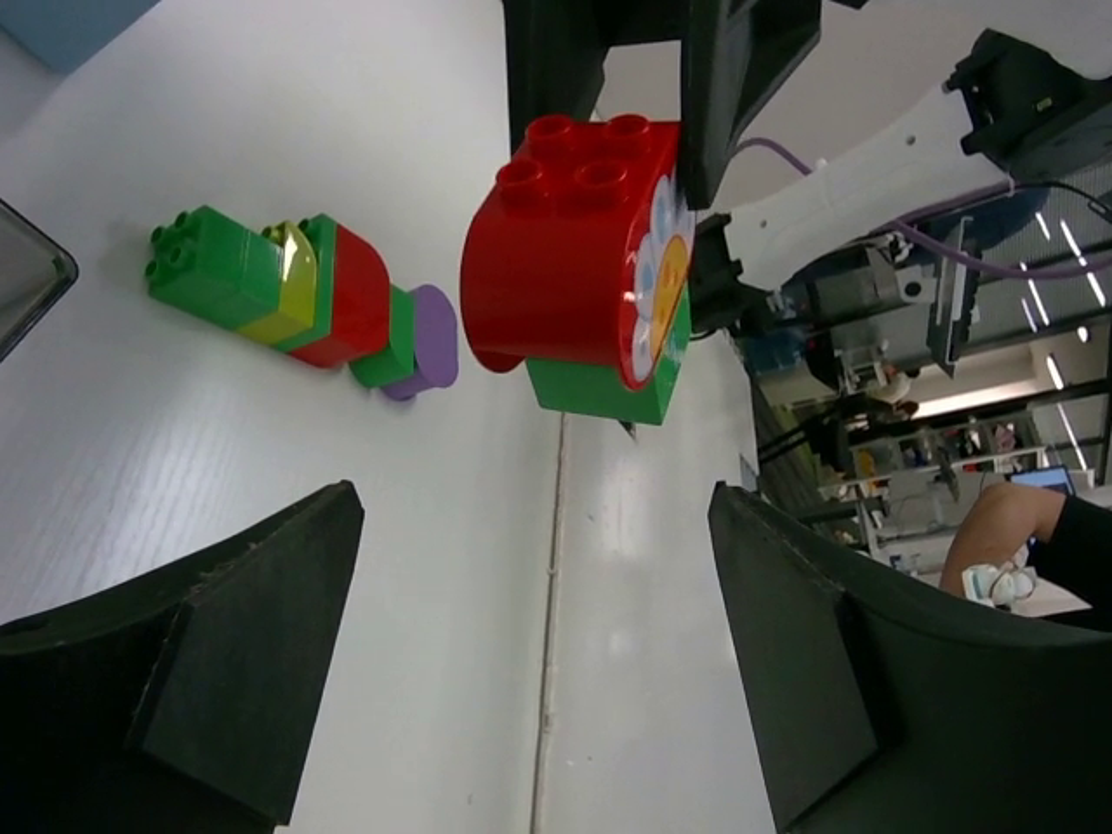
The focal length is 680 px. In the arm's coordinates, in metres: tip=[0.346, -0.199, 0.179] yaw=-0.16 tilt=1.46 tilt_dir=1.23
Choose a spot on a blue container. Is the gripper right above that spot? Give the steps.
Blue container: pixel (63, 33)
Spot straight below the gripper: (113, 607)
Error right in the image ≈ -0.086 m
Error up in the image ≈ 0.188 m
Image right, in the arm's axes = (cos(yaw), sin(yaw)) = (cos(-0.16), sin(-0.16)) = (0.987, -0.159)
Image up, in the arm's axes = (-sin(yaw), cos(yaw)) = (0.159, 0.987)
Move = error right · image right + error up · image up = -0.086 · (0.987, -0.159) + 0.188 · (0.159, 0.987) = (-0.055, 0.199) m
New position = tip + move = (0.346, -0.199) + (-0.055, 0.199) = (0.291, 0.000) m
Length of the move = √((-0.055)² + 0.199²) = 0.206 m
Lined up (within 0.02 m)? 0.206 ≥ 0.02, so no
